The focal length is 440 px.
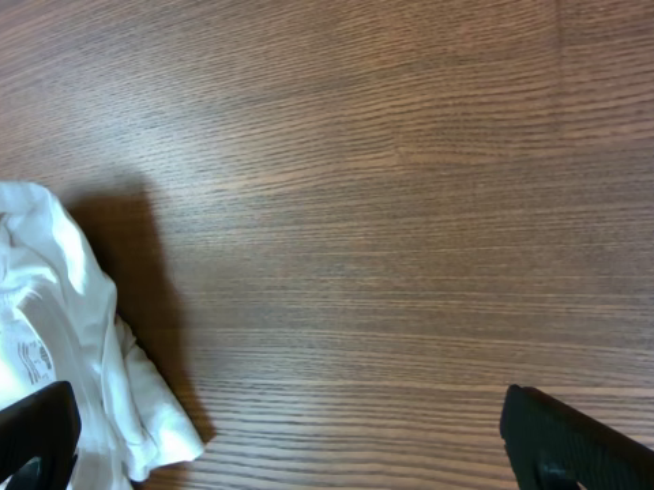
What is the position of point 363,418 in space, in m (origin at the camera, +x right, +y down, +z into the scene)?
(0.022, 0.105, 0.270)

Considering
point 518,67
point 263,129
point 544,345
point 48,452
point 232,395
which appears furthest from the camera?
point 232,395

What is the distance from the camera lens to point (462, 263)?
236mm

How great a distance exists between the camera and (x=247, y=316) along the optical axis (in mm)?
279

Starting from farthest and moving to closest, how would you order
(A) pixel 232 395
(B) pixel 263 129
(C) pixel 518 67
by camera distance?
(A) pixel 232 395
(B) pixel 263 129
(C) pixel 518 67

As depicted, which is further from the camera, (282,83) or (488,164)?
(282,83)

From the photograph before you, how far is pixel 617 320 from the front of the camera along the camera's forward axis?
0.221 metres

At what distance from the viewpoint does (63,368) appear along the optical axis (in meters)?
0.244

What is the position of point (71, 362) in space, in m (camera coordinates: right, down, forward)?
(-0.150, 0.069, 0.249)

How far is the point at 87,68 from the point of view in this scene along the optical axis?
0.915ft

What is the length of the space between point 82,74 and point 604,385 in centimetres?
35.6

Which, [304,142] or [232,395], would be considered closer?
[304,142]

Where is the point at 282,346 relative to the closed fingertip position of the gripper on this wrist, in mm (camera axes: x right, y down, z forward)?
(-22, 29, 181)

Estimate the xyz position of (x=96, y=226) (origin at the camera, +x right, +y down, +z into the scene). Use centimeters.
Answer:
(-16.3, -1.3, 30.1)

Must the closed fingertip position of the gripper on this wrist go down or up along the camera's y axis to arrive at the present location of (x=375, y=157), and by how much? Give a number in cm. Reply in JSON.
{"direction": "up", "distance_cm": 8.2}

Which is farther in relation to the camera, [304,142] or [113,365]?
[113,365]

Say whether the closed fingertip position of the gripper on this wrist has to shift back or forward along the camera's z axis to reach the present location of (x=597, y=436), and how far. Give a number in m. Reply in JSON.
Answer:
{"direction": "back", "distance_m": 0.023}

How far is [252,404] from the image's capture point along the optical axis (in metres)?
0.291

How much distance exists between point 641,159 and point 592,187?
0.86 inches

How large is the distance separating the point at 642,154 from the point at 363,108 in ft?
0.425

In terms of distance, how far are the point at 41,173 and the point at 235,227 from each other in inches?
6.31

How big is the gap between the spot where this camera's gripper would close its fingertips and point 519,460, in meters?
0.046

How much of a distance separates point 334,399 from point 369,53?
0.200m

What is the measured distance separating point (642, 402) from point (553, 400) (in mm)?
184

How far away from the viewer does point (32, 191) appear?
0.827 ft

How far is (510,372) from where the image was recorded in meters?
0.240

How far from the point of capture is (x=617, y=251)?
0.705 feet
